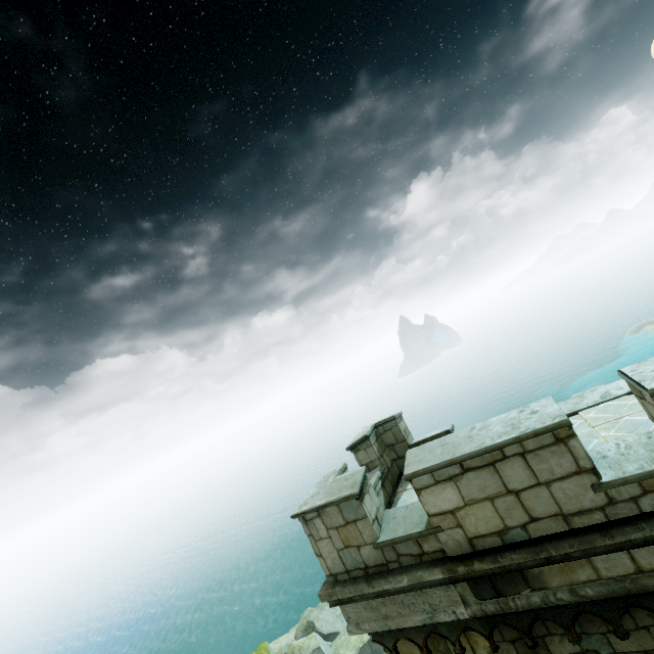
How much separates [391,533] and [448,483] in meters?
1.28

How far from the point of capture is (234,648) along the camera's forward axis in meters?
50.9

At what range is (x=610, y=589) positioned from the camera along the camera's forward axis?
3816 millimetres

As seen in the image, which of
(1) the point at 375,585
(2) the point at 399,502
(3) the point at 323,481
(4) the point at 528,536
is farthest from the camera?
(2) the point at 399,502

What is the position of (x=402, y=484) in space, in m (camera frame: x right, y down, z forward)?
(1.75, 3.68, 7.62)

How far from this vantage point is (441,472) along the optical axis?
4.49 meters

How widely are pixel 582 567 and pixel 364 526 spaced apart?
275 centimetres

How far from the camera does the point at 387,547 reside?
4.92 meters

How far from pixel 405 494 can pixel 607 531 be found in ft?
13.0

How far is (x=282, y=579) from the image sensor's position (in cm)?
6322

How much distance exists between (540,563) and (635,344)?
282ft

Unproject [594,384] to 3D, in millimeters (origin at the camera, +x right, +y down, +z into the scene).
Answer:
(52453, 11333, 64188)

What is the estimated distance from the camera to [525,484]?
4.09 m

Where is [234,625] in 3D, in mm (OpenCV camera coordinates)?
(-15298, 49445, 54094)

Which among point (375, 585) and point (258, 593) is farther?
point (258, 593)

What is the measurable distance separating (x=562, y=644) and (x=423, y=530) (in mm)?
2156

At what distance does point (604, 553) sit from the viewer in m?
3.76

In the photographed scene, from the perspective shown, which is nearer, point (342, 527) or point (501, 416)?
point (501, 416)

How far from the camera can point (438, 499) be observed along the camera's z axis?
454 centimetres

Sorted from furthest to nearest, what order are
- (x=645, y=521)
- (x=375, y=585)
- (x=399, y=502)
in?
(x=399, y=502) > (x=375, y=585) > (x=645, y=521)

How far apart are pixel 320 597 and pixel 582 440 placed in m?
5.12

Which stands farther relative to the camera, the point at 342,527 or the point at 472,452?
the point at 342,527

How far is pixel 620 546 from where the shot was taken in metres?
3.71
